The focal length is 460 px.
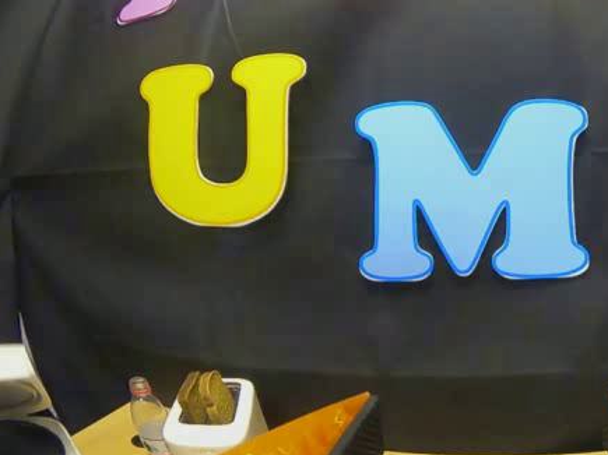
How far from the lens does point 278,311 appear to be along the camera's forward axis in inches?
28.96

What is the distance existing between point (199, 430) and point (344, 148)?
50.9cm

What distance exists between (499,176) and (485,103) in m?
0.13

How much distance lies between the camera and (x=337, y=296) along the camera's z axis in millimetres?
695

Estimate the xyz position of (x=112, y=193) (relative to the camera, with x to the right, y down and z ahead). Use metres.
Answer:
(-0.396, -0.068, 0.842)

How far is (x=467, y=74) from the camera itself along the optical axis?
1.971ft

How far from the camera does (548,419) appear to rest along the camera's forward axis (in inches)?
22.61

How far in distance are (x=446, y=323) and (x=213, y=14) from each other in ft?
2.46

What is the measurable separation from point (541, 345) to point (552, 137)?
1.174 feet

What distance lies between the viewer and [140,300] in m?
0.85

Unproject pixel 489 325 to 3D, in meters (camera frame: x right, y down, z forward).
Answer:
(0.265, 0.169, 0.606)

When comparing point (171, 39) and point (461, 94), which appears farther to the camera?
point (171, 39)

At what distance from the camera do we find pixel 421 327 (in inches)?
25.46

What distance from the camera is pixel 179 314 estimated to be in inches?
32.26

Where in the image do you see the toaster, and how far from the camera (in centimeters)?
[194,441], 52.7 centimeters

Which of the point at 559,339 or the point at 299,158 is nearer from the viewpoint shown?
the point at 559,339

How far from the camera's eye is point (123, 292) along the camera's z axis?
853 millimetres

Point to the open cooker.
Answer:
(3,452)

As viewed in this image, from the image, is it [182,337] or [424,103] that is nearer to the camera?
[424,103]
